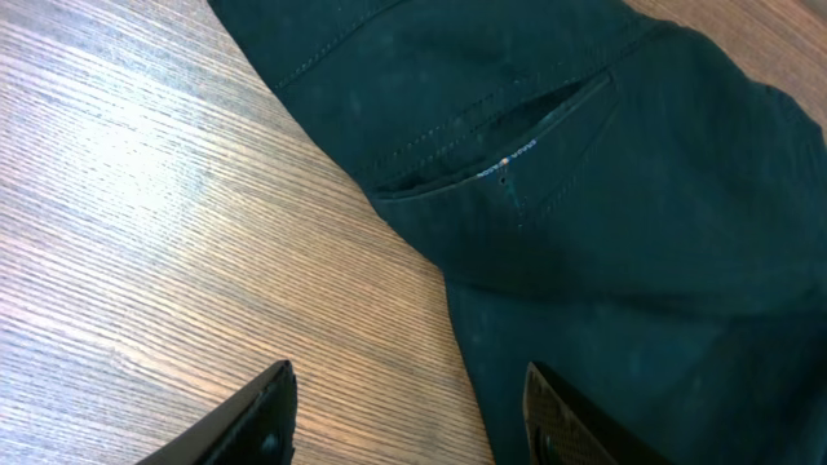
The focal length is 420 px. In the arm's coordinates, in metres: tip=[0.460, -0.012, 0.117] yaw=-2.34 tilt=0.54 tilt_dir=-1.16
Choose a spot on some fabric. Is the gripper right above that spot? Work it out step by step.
Fabric: pixel (556, 137)
Going straight down, the gripper lands at: (357, 307)
Offset right in the picture ≈ 0.068 m
Offset up in the picture ≈ 0.074 m
Picture right, in the arm's axes = (cos(yaw), sin(yaw)) = (cos(-2.34), sin(-2.34)) = (-0.696, -0.718)
Picture up, in the arm's axes = (-sin(yaw), cos(yaw)) = (0.718, -0.696)
Move = offset right × picture right + offset up × picture up = 0.068 × (-0.696, -0.718) + 0.074 × (0.718, -0.696) = (0.006, -0.100) m
Goal = tip + move = (0.460, -0.012) + (0.006, -0.100) = (0.466, -0.112) m
Length of the move = √(0.006² + (-0.100)²) = 0.100 m
Lined up (within 0.02 m)? 0.100 ≥ 0.02, so no
